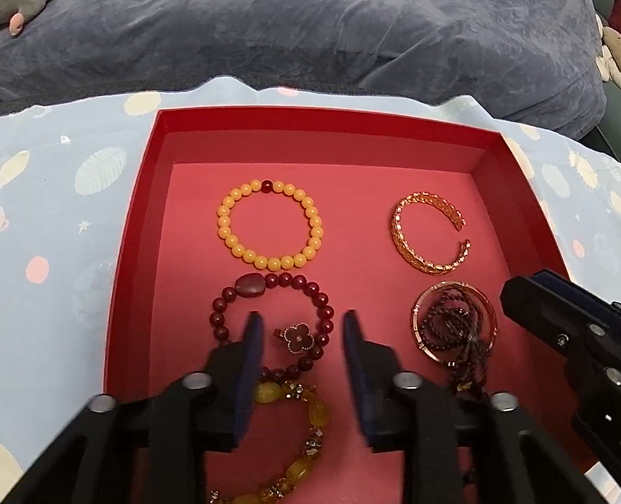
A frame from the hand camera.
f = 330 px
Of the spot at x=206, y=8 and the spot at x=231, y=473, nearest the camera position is the spot at x=231, y=473.
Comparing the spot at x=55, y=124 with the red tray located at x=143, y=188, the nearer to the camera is the red tray located at x=143, y=188.
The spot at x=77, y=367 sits 5 in from the camera.
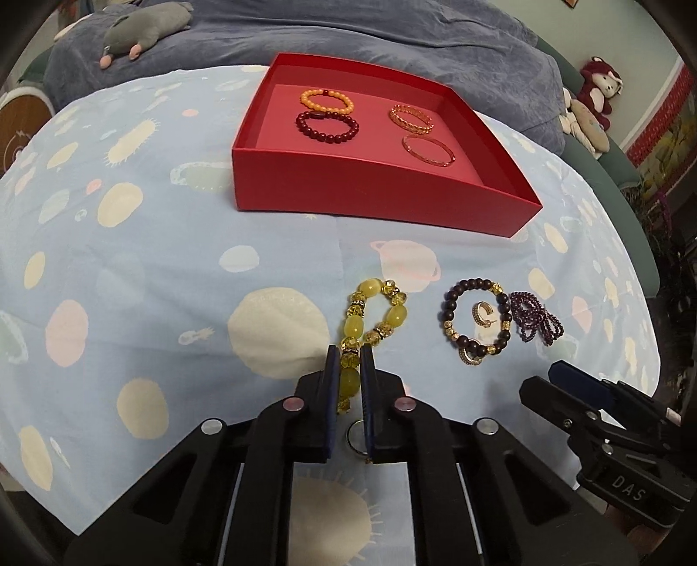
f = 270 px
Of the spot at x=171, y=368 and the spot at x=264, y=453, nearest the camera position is the spot at x=264, y=453.
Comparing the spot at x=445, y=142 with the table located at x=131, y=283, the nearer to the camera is the table located at x=131, y=283.
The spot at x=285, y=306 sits 6 in from the camera.
